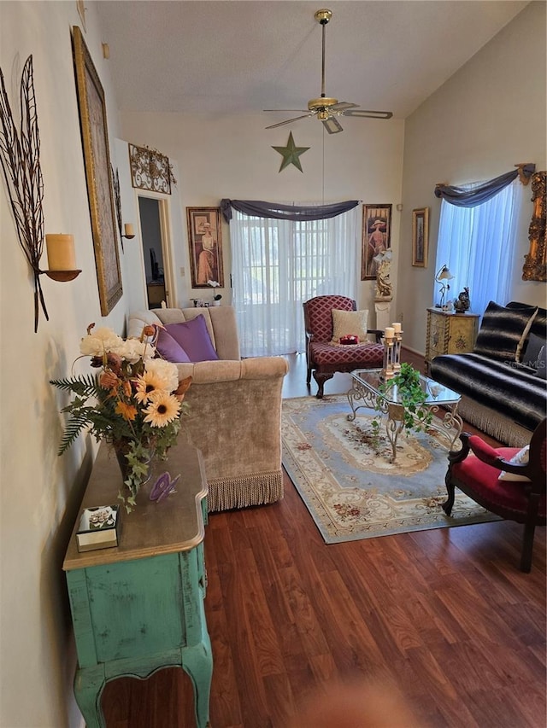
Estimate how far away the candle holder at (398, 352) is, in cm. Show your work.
Edge pixels: (398, 332), (397, 373)
Actual span ≈ 35.9 cm
Apparent span = √((398 - 397)² + (373 - 332)²) = 41 px
Focal length ≈ 460 px
Distance = focal length · actual span / apparent span = 460 · 35.9 / 41 = 402.8 cm
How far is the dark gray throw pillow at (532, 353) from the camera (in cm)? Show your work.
Edge pixels: (544, 336), (534, 369)
Actual span ≈ 30.4 cm
Apparent span = √((544 - 534)² + (369 - 336)²) = 34 px
Distance = focal length · actual span / apparent span = 460 · 30.4 / 34 = 411.3 cm
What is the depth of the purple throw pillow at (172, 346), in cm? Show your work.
Edge pixels: (156, 325), (188, 363)
Actual span ≈ 35.3 cm
Apparent span = √((188 - 156)² + (363 - 325)²) = 50 px
Distance = focal length · actual span / apparent span = 460 · 35.3 / 50 = 324.8 cm
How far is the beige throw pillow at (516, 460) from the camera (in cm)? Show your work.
Edge pixels: (526, 444), (526, 482)
Actual span ≈ 19.1 cm
Apparent span = 482 - 444 = 38 px
Distance = focal length · actual span / apparent span = 460 · 19.1 / 38 = 231.2 cm
